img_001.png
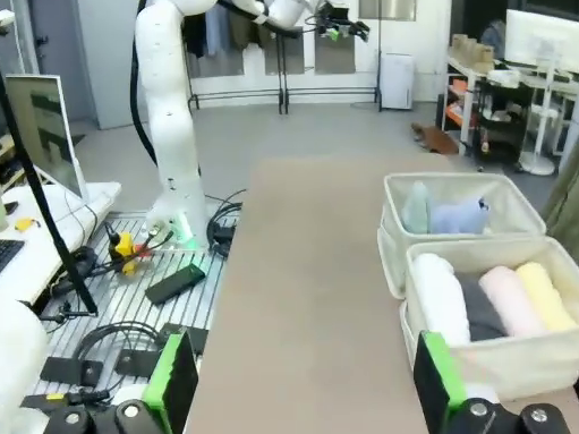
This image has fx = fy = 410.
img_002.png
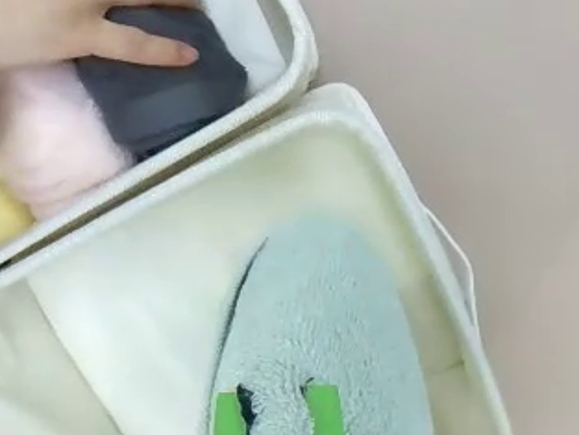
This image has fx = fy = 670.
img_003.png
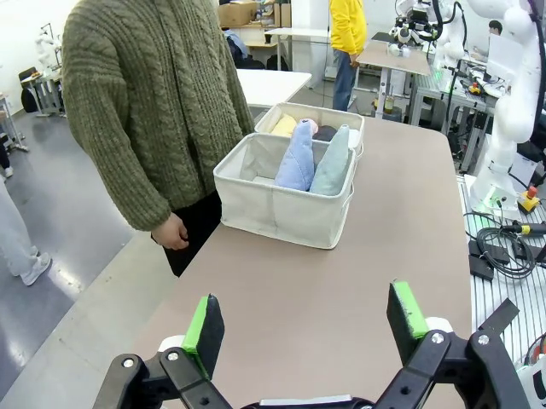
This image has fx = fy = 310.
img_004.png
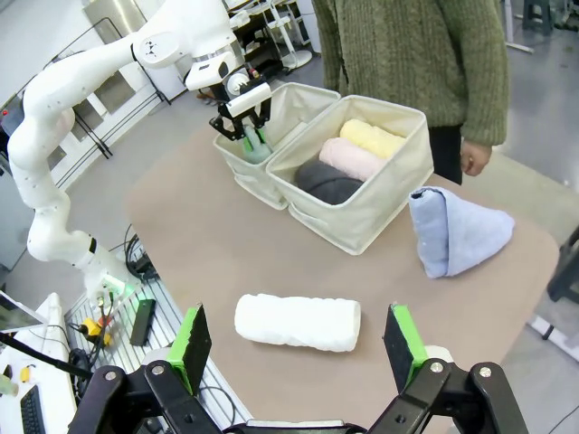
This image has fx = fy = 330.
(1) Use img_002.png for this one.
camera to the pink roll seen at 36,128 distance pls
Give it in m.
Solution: 0.35
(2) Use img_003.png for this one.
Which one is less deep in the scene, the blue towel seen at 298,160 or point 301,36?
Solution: blue towel seen at 298,160
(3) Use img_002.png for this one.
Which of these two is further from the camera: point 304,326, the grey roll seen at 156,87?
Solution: grey roll seen at 156,87
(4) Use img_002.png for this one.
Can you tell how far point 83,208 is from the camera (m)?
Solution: 0.31
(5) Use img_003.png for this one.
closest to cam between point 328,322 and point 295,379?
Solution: point 295,379
